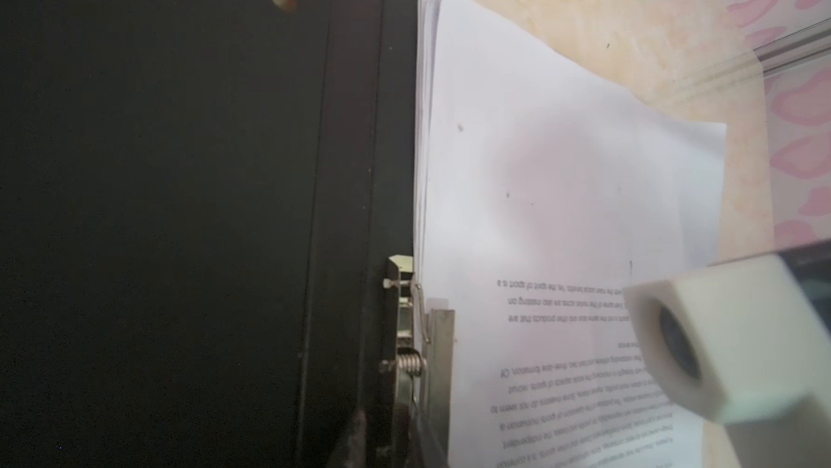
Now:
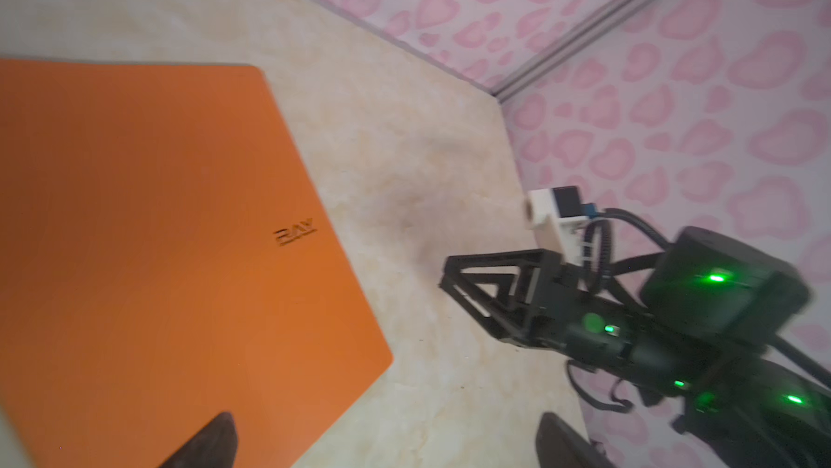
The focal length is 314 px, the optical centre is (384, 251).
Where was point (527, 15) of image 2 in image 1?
out of view
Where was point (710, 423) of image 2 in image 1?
moved
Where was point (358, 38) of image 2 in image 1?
out of view
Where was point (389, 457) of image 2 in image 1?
out of view
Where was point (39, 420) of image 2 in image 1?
out of view
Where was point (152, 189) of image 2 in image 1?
out of view
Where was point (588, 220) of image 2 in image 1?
moved
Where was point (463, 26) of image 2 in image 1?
out of view
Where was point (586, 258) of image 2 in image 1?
moved
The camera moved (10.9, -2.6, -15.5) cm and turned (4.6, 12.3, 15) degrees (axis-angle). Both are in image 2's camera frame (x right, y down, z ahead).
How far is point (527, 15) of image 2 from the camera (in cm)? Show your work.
Match in image 1: out of view, so can't triangulate
Depth: about 54.2 cm
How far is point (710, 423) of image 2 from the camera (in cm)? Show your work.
Match in image 1: it moved, so can't triangulate
Depth: about 21.5 cm
